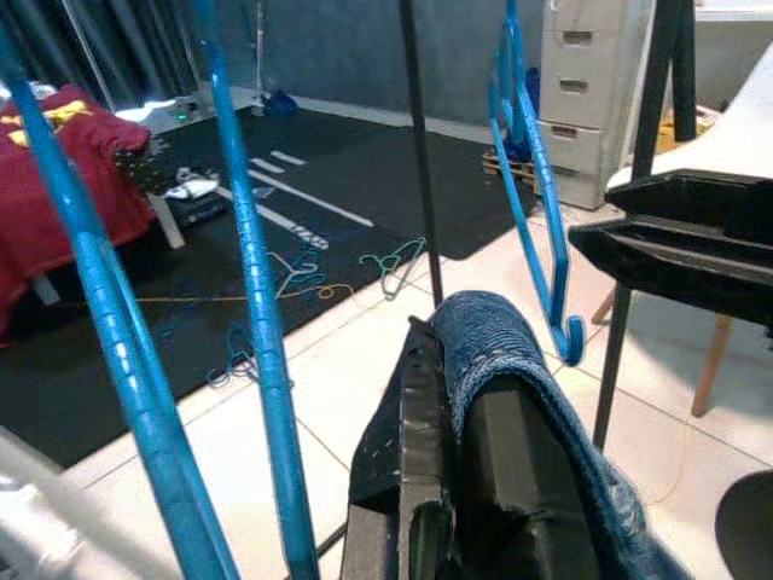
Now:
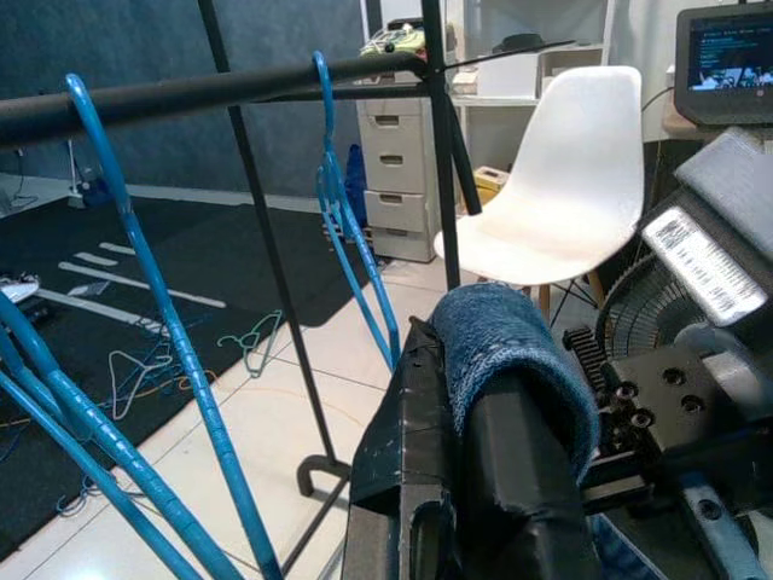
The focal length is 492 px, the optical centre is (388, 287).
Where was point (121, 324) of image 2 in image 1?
[278, 228]
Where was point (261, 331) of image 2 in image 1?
[402, 255]
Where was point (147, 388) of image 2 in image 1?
[292, 291]
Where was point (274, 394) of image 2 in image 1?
[404, 319]
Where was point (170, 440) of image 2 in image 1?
[304, 342]
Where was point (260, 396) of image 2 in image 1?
[390, 319]
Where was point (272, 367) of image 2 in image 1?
[406, 293]
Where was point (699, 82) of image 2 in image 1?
out of view
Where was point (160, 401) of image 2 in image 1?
[300, 305]
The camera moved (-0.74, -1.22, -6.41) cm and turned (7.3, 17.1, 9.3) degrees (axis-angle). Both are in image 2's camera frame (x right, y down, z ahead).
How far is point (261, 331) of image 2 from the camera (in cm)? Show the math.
Match in image 1: (402, 255)
Lens distortion: small
Without the rotation = (402, 255) rotated by (-7.3, -17.1, -9.3) degrees = (252, 328)
Disparity in x = 252 - 261 = -9 px, too small to triangulate
Depth ≈ 147.3 cm
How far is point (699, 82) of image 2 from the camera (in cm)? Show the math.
Match in image 1: out of view, so can't triangulate
Depth ≈ 97.5 cm
